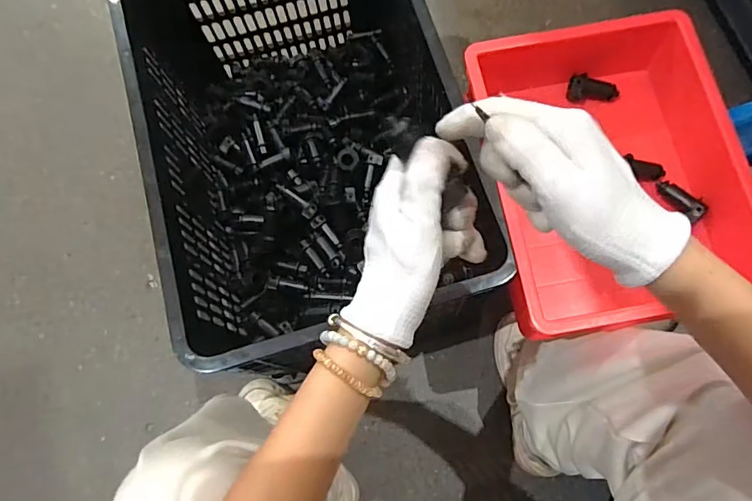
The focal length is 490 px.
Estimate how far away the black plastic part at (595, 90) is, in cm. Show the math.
Opposite edges: (566, 91), (619, 91)
Actual size ~ 6.7 cm
Apparent size = 619 - 566 = 53 px
Distance = focal length * actual size / apparent size = 490 * 6.7 / 53 = 61.9 cm
